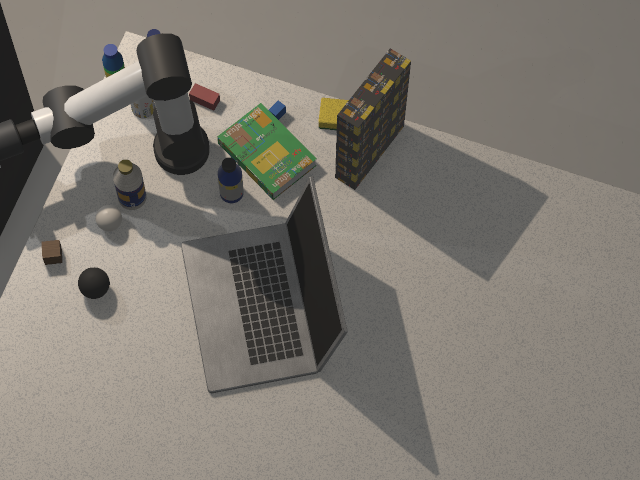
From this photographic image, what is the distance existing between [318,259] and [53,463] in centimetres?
67.8

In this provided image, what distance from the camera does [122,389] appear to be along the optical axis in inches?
137.30

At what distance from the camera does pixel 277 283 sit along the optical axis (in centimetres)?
357.2

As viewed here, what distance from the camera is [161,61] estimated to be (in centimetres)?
332.2

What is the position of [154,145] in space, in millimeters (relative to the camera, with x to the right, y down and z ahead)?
(-361, -206, 3678)

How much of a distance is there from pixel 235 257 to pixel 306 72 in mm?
1231

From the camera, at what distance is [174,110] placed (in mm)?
3465

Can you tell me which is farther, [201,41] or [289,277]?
[201,41]

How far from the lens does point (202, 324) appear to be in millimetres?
3534

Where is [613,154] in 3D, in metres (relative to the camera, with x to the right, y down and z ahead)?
(0.802, -0.234, 4.611)

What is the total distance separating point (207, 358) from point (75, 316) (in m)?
0.30

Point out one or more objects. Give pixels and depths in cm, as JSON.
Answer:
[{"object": "bottle", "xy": [129, 185], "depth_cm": 355.1}]

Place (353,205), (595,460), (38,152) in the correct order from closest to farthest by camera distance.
(595,460)
(353,205)
(38,152)

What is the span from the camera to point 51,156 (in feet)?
15.09

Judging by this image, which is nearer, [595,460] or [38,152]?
[595,460]

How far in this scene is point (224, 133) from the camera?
3.69m

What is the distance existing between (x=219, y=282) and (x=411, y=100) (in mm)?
1289

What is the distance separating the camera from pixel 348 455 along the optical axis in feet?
11.26
